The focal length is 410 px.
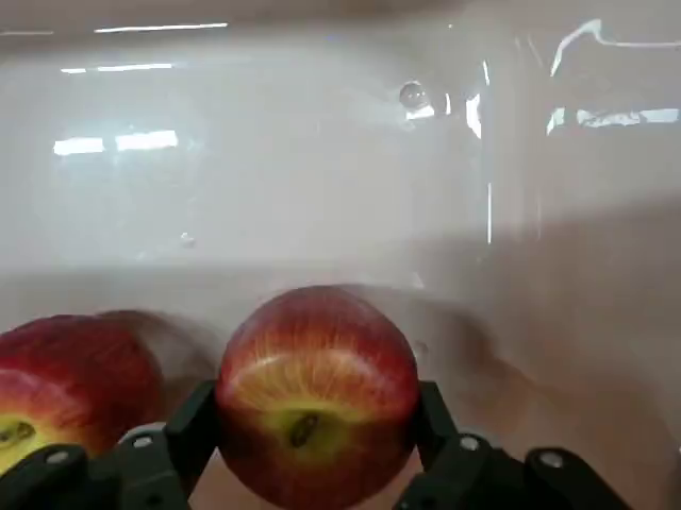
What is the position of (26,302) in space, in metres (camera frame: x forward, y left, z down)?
(0.191, 0.148, 0.019)

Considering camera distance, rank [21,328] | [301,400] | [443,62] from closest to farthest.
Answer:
[301,400], [21,328], [443,62]

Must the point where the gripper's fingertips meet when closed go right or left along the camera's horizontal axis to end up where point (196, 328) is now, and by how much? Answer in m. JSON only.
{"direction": "left", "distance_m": 0.060}

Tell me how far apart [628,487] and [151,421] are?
22.7 centimetres

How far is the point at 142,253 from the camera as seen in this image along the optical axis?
0.615 ft

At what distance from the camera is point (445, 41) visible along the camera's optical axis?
0.563ft

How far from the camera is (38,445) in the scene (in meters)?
0.138

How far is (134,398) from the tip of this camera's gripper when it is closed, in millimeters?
73

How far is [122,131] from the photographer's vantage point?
0.588 ft

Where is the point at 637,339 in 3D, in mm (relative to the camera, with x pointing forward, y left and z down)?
(191, -138, 37)

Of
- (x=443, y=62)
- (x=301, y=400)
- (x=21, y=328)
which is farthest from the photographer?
(x=443, y=62)

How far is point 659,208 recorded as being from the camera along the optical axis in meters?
0.182

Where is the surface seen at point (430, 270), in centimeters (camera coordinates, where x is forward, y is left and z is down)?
(18.7, -4.0, 0.4)

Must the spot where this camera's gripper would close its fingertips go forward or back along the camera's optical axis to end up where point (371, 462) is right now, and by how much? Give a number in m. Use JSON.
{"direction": "back", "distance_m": 0.030}

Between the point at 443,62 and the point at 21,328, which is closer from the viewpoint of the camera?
the point at 21,328

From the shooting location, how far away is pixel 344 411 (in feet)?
0.401

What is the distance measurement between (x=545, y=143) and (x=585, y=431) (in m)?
0.138

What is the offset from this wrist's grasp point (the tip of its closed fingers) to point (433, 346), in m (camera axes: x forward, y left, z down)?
(0.037, -0.051, -0.010)

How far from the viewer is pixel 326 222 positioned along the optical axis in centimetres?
18.4

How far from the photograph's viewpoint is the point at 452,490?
0.078 meters

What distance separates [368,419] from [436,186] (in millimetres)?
105

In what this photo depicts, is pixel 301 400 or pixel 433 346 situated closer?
pixel 301 400

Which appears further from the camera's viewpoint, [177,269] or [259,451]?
[177,269]

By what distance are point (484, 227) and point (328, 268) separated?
72 millimetres

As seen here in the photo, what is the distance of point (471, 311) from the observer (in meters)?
0.190

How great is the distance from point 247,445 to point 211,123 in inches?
5.13

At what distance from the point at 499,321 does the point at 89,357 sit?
0.559 ft
